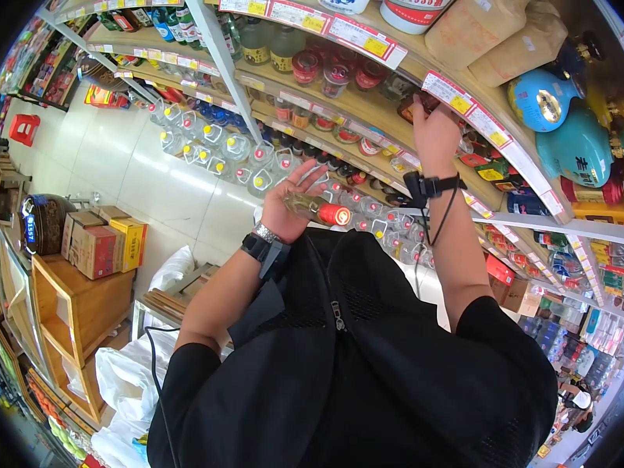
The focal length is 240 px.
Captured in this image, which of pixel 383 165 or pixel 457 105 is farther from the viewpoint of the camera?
pixel 383 165

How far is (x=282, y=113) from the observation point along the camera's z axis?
2.351 feet

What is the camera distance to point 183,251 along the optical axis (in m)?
1.39

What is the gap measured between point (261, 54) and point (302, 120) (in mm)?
285

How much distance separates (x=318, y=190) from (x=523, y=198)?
65.2cm

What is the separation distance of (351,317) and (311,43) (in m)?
0.55

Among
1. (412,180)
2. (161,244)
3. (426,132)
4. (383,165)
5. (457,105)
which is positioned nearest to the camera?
(457,105)

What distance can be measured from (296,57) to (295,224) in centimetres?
36.1

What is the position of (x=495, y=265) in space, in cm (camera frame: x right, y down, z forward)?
(105.1, 18.0, 106.7)

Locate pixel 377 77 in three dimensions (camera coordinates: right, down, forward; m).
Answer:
(0.143, -0.356, 0.445)

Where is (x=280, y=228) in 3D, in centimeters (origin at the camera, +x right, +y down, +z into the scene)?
(-5.4, -0.9, 40.9)

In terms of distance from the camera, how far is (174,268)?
46.87 inches

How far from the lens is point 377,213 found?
131.0cm

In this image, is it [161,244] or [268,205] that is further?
[161,244]

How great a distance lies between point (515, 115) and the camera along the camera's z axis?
0.819ft

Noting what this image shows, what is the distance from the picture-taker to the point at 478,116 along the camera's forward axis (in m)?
0.27

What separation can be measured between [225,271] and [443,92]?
44.9cm

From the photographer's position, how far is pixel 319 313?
0.922ft

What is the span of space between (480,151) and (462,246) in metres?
0.34

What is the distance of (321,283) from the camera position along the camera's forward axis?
32.6cm

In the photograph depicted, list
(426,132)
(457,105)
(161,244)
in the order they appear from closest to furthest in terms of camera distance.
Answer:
(457,105) → (426,132) → (161,244)

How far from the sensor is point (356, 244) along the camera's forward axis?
1.316 ft

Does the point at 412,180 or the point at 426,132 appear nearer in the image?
the point at 426,132
